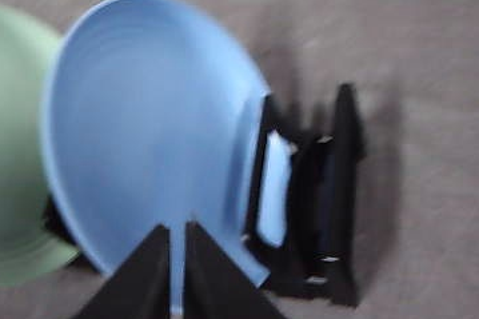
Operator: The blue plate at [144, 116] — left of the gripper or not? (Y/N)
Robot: Y.
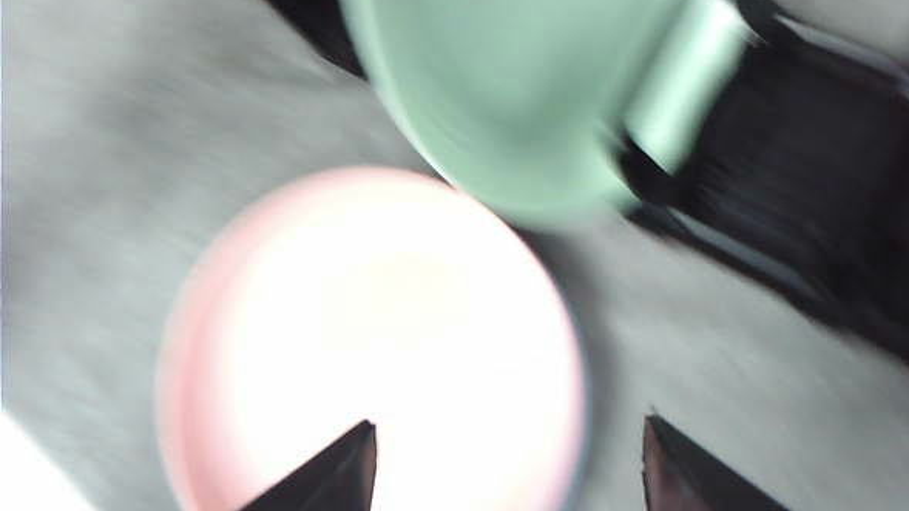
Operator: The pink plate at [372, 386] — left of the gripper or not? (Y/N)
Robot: Y.
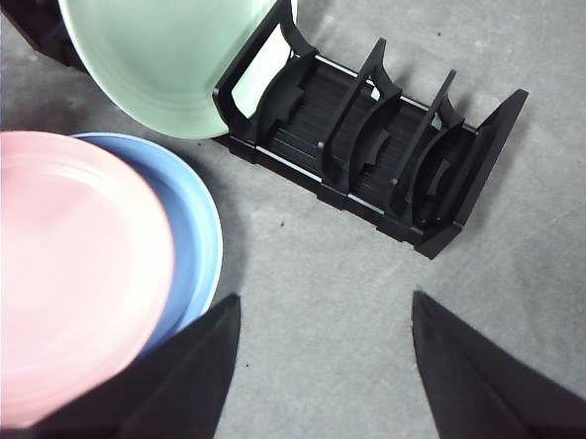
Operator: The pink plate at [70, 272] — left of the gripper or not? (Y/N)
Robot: Y.
